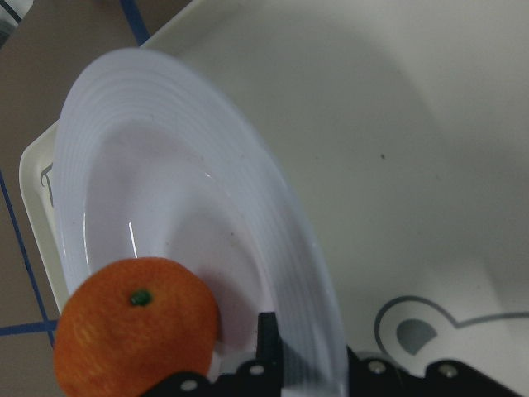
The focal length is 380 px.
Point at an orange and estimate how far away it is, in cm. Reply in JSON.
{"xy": [138, 324], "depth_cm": 16.1}
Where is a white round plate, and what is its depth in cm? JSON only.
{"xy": [164, 173], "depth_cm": 19.9}
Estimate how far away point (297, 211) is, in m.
0.111
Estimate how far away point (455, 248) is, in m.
0.142
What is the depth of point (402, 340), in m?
0.160
